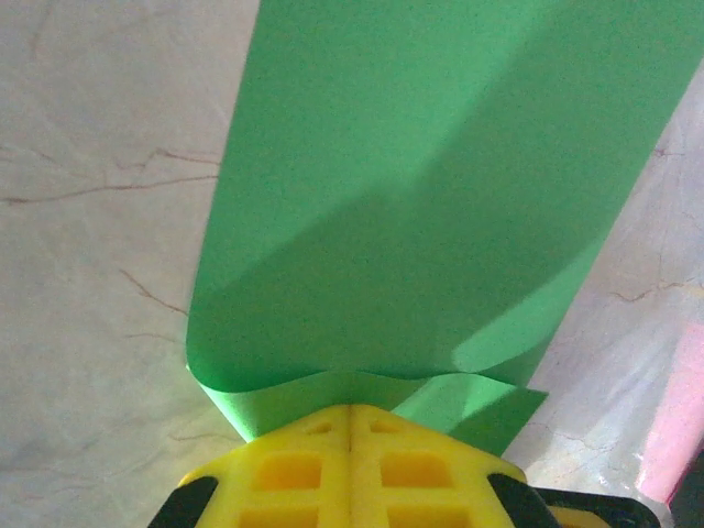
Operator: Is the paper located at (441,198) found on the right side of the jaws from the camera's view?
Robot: Yes
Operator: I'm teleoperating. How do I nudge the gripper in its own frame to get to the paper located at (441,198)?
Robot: 0.7 inches right / 1.8 inches up / 0.6 inches forward
